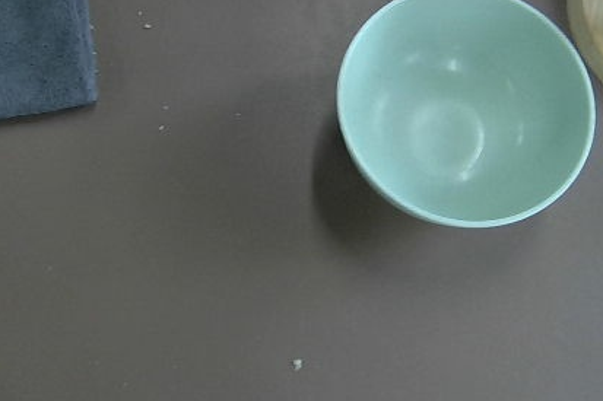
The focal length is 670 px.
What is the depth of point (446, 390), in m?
0.364
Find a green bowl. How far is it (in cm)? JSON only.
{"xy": [466, 96], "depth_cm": 39.4}
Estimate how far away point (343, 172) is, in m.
0.396
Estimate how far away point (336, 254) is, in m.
0.383
